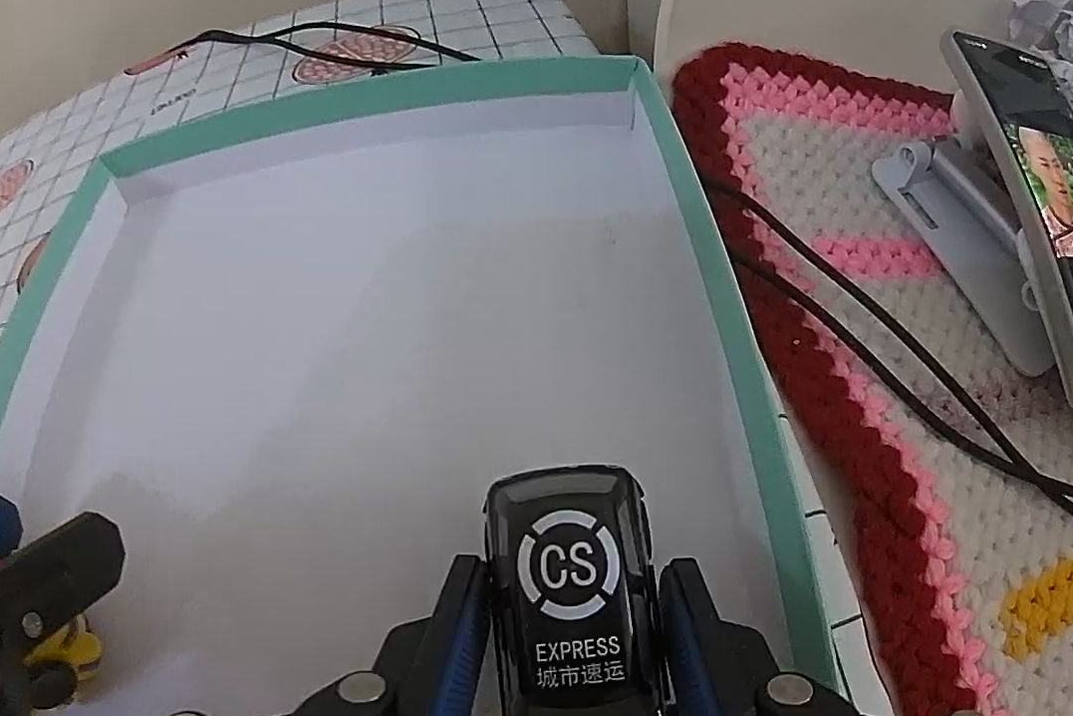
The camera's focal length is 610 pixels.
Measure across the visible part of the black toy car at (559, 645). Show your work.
True span ≈ 2.9 cm
Edges: (495, 653), (659, 633)
Span in the image = √((659 - 495)² + (653 - 633)²) = 165 px
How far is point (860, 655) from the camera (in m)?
0.127
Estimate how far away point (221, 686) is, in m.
0.119
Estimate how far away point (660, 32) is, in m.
0.207
